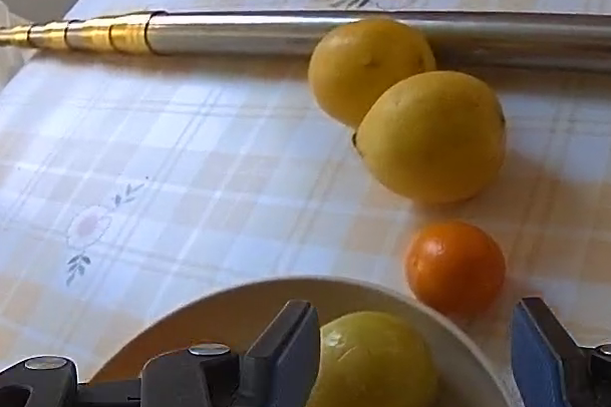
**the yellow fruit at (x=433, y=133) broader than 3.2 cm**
Yes

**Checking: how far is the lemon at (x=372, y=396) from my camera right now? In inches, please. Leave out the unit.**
9.0

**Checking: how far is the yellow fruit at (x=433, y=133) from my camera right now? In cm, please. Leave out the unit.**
29.4

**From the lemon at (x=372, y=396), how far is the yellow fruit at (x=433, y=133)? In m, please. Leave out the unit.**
0.109

